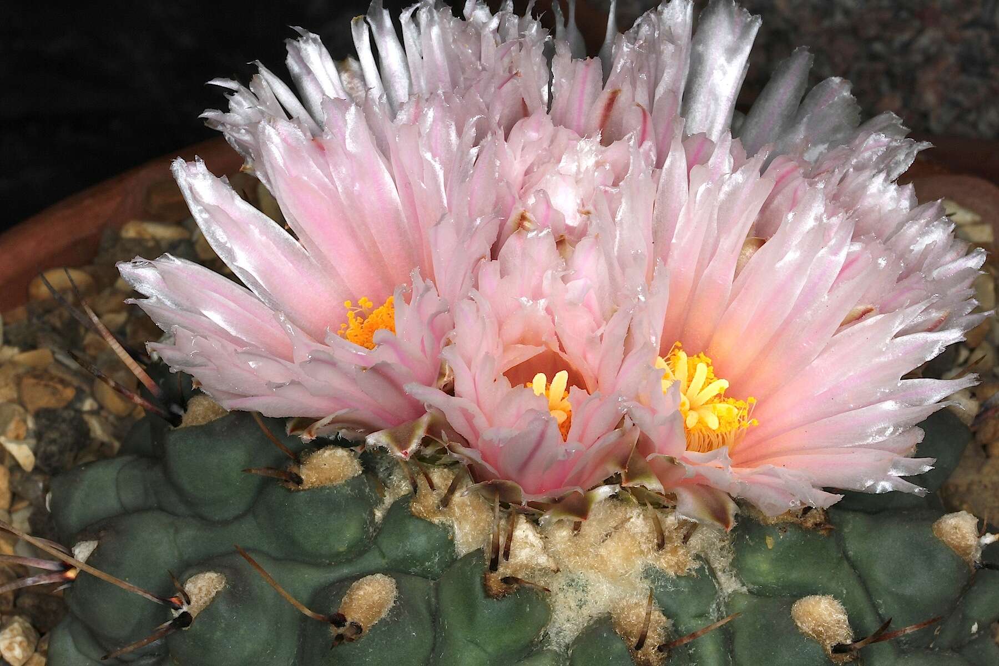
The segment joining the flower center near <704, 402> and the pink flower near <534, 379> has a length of 1in.
